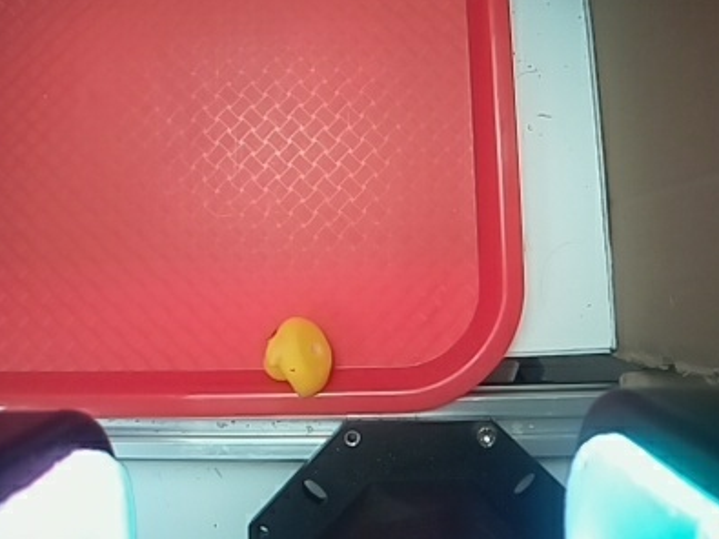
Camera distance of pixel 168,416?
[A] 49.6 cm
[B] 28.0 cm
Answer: B
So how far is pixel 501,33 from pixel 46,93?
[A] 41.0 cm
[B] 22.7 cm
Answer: B
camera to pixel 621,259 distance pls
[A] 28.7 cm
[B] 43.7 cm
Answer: A
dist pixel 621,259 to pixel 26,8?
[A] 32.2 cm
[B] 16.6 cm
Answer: A
